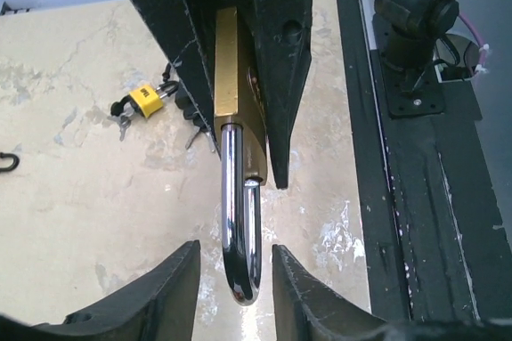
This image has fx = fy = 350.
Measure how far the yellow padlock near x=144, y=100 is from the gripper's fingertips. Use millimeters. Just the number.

433

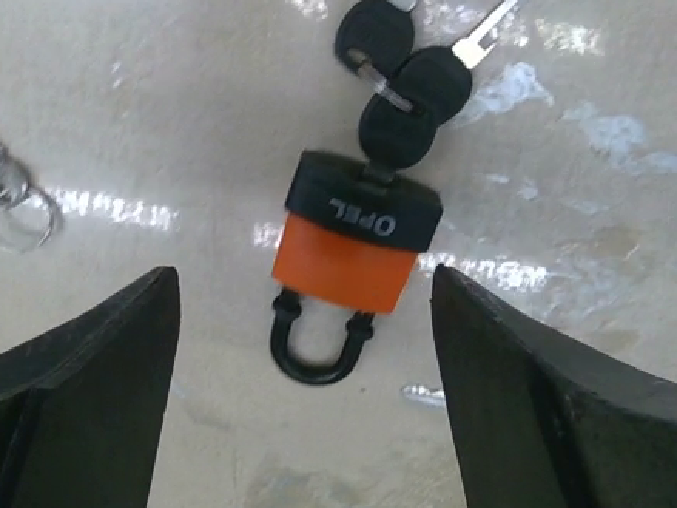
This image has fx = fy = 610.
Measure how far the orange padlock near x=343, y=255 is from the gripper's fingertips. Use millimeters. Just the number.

38

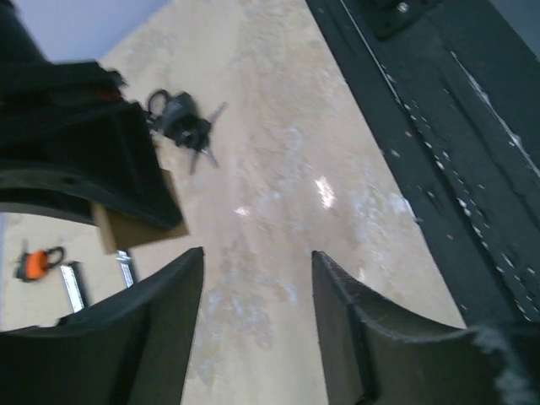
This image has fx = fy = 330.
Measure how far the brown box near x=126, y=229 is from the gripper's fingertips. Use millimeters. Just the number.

87

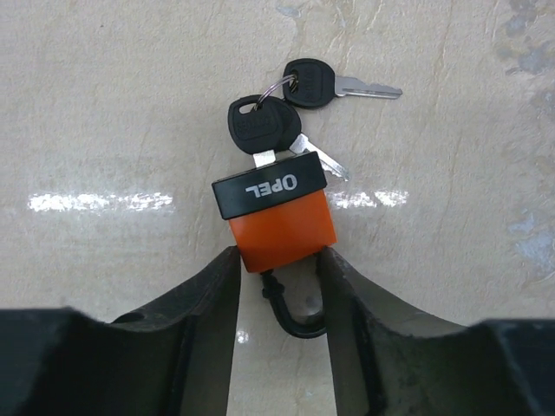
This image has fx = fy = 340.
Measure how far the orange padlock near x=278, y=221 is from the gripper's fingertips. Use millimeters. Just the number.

16

